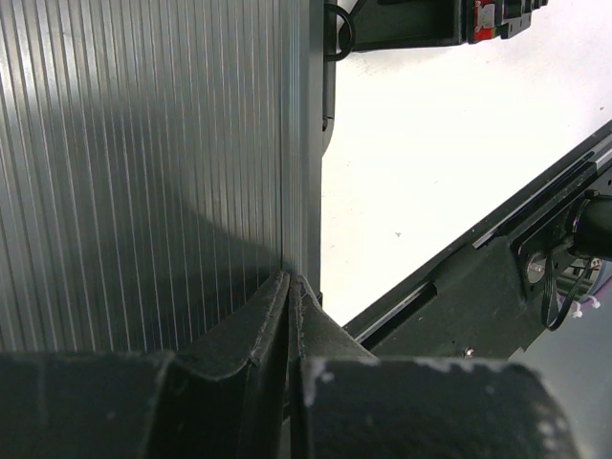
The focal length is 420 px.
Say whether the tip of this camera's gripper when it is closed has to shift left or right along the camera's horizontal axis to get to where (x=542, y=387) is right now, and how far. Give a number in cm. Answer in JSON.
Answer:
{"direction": "right", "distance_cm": 2.4}

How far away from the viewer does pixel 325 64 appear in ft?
0.742

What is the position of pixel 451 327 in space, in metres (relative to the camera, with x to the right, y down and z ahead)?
(0.129, 0.086, 0.363)

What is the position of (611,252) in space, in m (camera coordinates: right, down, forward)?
(0.283, 0.022, 0.380)

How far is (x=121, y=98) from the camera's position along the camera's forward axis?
0.119m

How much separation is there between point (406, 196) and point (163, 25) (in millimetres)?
221

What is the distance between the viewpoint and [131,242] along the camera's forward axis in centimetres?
12.7

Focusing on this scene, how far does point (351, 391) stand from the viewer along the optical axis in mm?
31

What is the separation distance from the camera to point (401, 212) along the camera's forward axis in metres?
0.306

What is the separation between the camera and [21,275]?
11.4 cm

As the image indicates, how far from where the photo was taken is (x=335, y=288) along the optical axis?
0.291 meters

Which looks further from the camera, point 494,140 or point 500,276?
point 500,276

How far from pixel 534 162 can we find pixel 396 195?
0.162 m

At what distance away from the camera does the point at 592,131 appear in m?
0.409

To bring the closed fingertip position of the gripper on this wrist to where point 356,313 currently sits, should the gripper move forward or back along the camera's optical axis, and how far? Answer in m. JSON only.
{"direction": "forward", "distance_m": 0.157}

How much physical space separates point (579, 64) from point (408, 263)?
249mm

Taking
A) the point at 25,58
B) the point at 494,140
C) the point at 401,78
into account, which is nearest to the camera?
the point at 25,58

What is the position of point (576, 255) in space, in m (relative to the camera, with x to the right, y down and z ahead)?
(0.278, 0.027, 0.423)

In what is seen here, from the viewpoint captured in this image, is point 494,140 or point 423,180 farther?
point 494,140

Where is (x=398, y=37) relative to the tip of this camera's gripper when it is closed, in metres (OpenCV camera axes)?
(0.055, -0.120, 0.070)

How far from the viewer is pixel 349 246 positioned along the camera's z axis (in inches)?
11.37

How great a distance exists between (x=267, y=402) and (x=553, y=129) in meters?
0.392

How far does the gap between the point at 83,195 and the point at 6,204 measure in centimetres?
1.9

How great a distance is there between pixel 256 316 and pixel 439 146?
0.833 ft

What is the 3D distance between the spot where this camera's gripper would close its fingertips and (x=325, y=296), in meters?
0.144

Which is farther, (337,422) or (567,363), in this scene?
(567,363)

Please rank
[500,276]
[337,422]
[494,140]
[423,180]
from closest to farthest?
[337,422]
[423,180]
[494,140]
[500,276]
